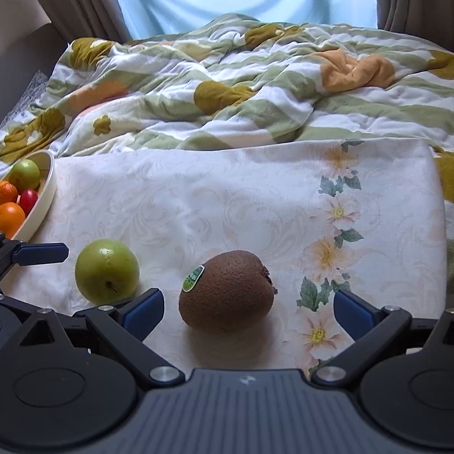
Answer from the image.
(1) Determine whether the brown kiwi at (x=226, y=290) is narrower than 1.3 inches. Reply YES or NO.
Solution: NO
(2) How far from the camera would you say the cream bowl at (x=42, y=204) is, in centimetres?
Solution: roughly 27.3 centimetres
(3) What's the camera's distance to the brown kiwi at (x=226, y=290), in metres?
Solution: roughly 0.160 metres
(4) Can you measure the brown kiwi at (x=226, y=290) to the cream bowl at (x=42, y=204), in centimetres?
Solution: roughly 26.4 centimetres
